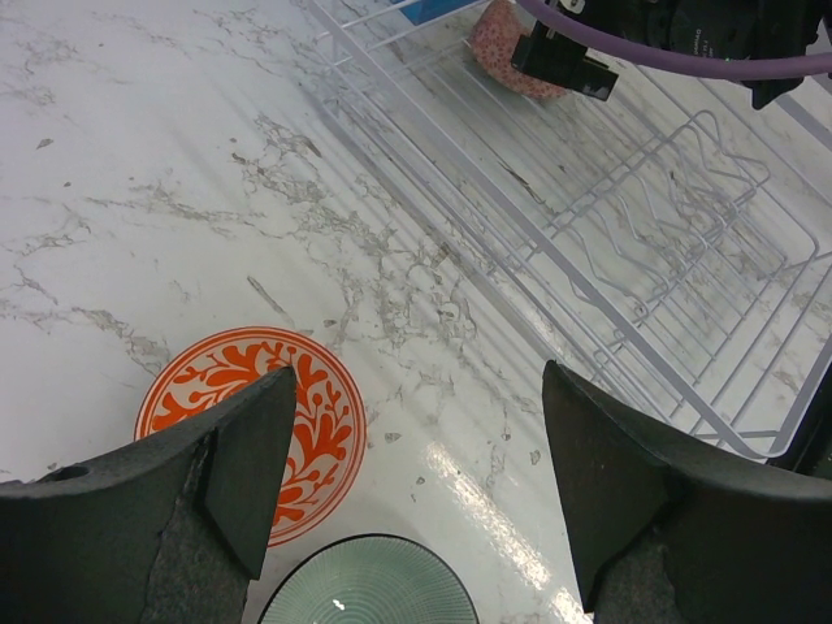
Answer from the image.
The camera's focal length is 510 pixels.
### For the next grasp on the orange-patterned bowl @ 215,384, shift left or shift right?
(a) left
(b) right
a

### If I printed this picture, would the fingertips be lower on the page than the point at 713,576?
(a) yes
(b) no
b

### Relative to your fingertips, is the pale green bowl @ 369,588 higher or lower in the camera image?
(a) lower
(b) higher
a

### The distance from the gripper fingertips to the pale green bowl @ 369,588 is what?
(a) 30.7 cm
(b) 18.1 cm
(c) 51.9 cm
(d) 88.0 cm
b

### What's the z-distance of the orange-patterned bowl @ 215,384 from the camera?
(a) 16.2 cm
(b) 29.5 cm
b

